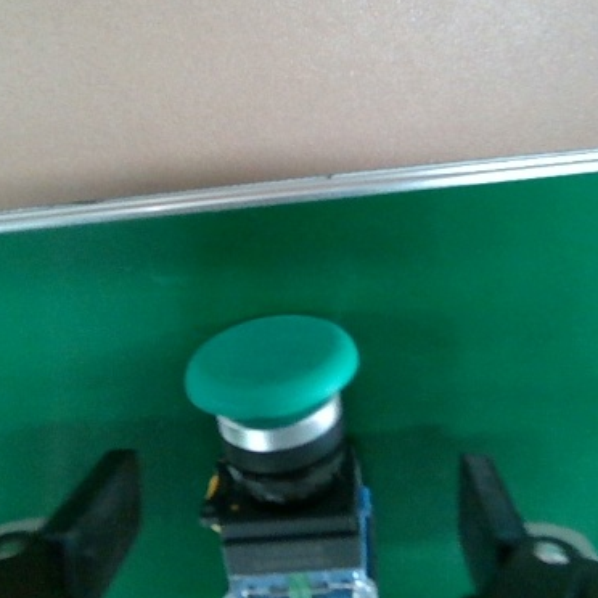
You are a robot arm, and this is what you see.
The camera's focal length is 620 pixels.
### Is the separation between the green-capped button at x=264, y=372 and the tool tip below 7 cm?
Yes.

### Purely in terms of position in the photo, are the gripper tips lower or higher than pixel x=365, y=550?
Higher.

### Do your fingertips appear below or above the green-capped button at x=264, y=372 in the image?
Below.

